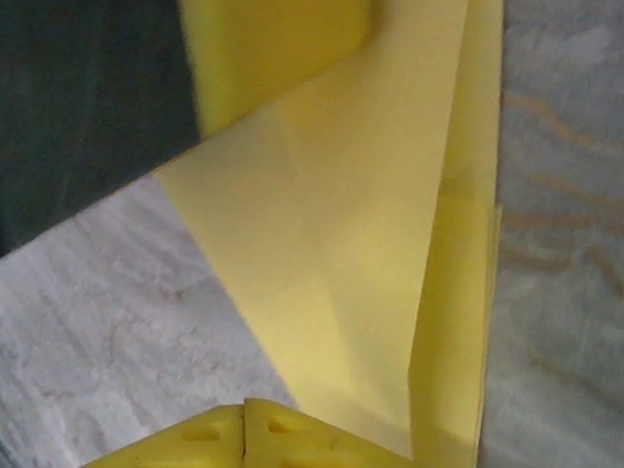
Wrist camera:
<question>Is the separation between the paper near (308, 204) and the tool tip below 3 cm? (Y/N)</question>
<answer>N</answer>
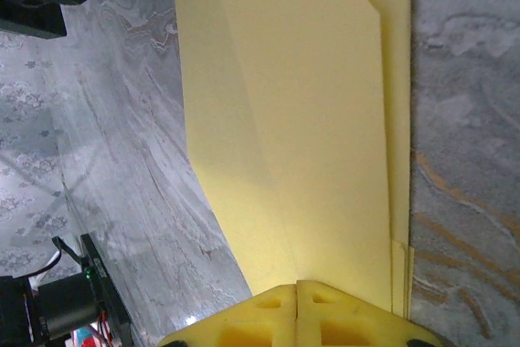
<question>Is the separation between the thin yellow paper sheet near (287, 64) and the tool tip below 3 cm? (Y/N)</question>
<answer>N</answer>
